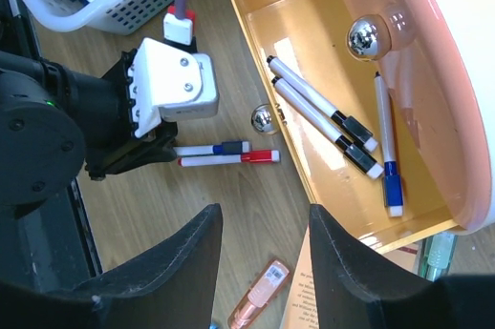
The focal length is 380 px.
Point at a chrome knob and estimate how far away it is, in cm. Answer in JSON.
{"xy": [369, 42], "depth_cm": 18.4}
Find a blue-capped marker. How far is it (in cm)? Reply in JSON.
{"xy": [393, 183], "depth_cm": 27.2}
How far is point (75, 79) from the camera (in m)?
0.27
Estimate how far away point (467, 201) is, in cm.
18.0
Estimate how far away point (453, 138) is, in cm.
16.4
